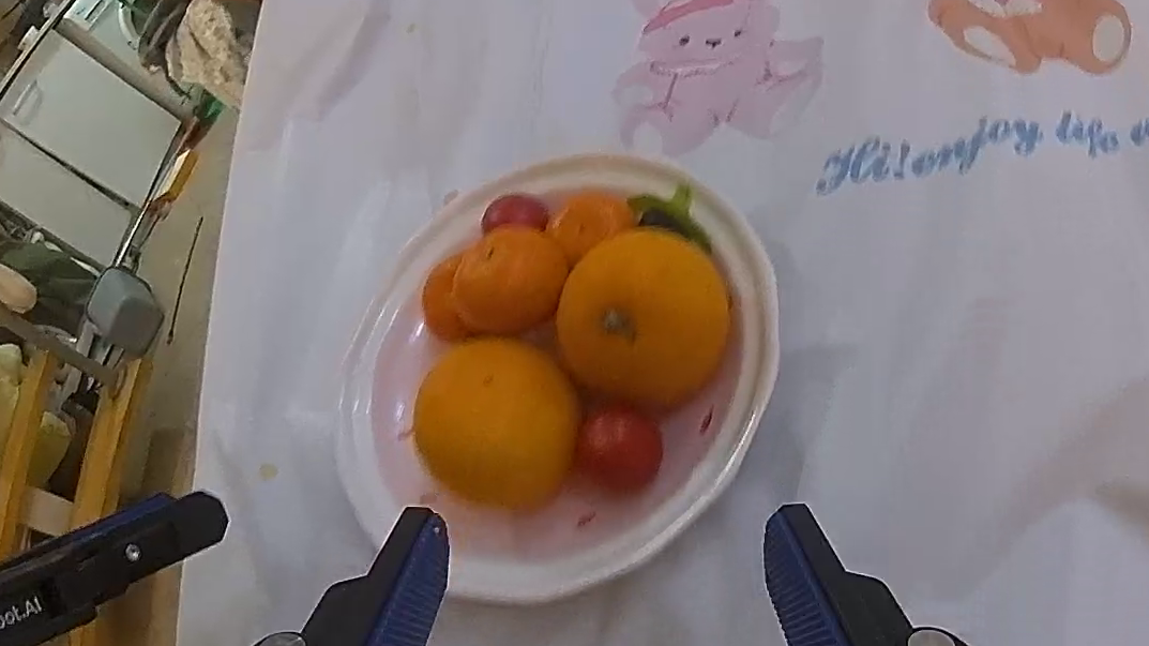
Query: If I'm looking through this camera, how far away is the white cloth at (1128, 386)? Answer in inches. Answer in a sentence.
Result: The z-distance from the camera to the white cloth at (1128, 386) is 6.3 inches.
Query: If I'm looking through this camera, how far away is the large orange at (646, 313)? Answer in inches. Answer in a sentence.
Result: The z-distance from the camera to the large orange at (646, 313) is 8.4 inches.
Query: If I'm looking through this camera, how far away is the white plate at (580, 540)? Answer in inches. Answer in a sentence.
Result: The z-distance from the camera to the white plate at (580, 540) is 9.0 inches.
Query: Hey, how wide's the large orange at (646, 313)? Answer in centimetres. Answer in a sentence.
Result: The span of the large orange at (646, 313) from edge to edge is 5.9 centimetres.
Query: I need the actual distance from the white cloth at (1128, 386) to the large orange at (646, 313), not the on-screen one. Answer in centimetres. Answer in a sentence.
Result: The white cloth at (1128, 386) and the large orange at (646, 313) sit about 16.3 centimetres from each other.
